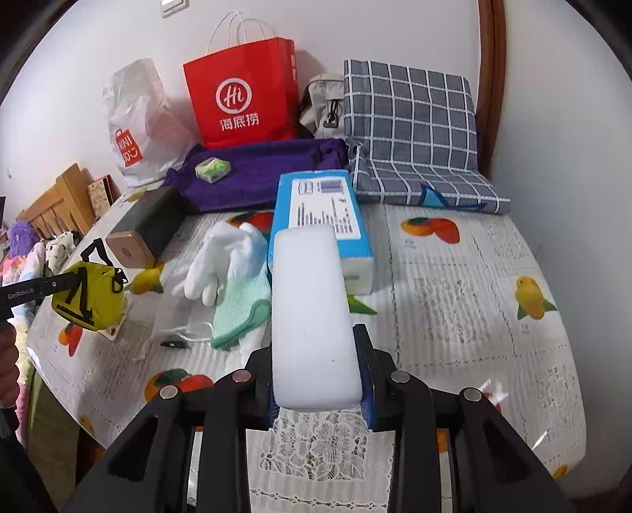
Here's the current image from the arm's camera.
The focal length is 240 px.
the white foam block est. width:
2.9 centimeters
distance from camera to the grey checked cushion:
36.8 centimeters
